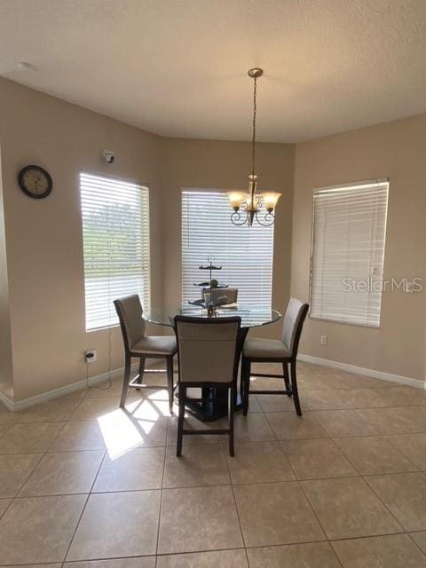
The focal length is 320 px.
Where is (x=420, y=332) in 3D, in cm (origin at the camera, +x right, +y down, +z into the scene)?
(212, 50, 326)

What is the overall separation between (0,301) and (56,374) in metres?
0.83

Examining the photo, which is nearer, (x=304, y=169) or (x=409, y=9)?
(x=409, y=9)

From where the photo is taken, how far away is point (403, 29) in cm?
189

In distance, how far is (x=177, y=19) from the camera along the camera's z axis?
1811mm

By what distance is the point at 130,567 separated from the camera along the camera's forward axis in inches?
55.4

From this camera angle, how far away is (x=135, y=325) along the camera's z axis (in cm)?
292

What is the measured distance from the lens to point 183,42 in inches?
79.1

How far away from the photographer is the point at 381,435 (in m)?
2.44

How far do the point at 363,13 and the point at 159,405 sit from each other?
10.2 feet

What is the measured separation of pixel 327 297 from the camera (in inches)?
151

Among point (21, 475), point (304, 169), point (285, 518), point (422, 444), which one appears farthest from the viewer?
point (304, 169)

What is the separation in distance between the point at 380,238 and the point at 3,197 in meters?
3.59

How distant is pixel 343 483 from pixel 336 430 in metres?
0.59

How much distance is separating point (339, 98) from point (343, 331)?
2412mm

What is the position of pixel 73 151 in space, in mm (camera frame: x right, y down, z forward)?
(-1308, -1241, 2977)

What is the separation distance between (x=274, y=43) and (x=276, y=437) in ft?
8.92

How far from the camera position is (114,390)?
10.4 ft

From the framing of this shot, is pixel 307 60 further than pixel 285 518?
Yes

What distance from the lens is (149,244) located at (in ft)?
12.3

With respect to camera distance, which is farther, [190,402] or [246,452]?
[190,402]

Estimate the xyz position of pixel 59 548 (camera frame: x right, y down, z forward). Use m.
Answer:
(-0.72, 1.24, 1.50)

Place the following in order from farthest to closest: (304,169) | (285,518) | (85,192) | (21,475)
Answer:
(304,169) > (85,192) > (21,475) > (285,518)
